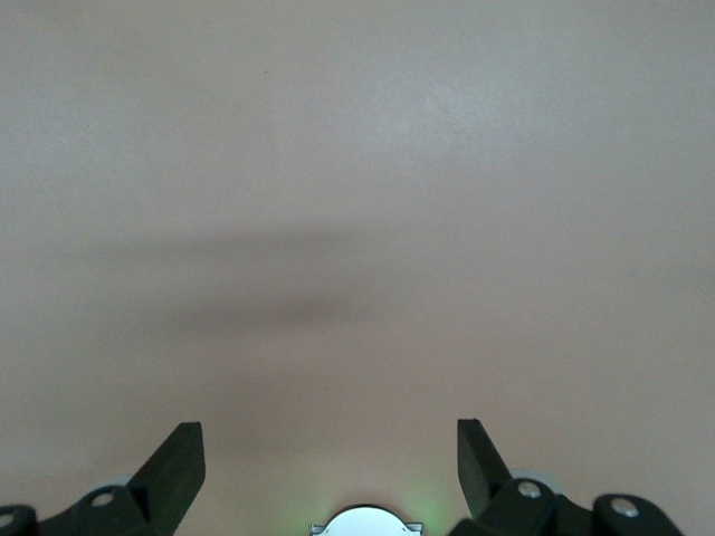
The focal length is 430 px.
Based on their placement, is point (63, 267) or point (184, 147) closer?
point (184, 147)

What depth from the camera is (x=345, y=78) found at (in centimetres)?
54.5

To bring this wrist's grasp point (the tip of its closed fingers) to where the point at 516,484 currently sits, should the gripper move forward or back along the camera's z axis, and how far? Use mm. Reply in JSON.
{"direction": "back", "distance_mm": 56}

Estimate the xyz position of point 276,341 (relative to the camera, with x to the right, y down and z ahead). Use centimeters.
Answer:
(-12.3, 10.5, 63.4)

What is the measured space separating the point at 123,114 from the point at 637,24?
0.656m

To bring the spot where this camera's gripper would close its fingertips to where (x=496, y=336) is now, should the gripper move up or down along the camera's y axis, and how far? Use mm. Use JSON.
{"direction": "down", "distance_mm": 37}

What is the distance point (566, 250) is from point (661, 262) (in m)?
0.134

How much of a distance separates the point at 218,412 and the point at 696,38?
818mm

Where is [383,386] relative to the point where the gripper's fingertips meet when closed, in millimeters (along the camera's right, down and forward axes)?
(46, 116, 484)

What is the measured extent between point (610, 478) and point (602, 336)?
245 mm

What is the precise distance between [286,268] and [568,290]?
39.6 centimetres

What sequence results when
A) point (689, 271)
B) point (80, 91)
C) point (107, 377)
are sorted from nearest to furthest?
point (80, 91) → point (689, 271) → point (107, 377)

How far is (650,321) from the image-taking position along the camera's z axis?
24.10 inches

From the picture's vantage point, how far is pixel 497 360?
63.3 cm

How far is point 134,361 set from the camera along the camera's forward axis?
64.9 centimetres

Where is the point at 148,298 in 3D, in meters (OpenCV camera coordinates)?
(-0.307, 0.042, 0.623)

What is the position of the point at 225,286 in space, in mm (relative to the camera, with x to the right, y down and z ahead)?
(-192, 24, 615)

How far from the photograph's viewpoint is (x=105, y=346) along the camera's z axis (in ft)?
2.112

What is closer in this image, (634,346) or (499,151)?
(499,151)

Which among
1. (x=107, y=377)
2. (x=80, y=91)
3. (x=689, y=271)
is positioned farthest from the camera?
(x=107, y=377)

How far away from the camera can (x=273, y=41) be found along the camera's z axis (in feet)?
1.758

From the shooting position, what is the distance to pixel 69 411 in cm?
67.2

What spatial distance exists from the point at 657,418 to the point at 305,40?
737 millimetres

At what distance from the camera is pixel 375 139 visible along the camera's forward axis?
56.2 centimetres

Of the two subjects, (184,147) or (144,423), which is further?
(144,423)

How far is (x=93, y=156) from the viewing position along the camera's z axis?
1.890 ft

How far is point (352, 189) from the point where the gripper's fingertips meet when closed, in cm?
44.7
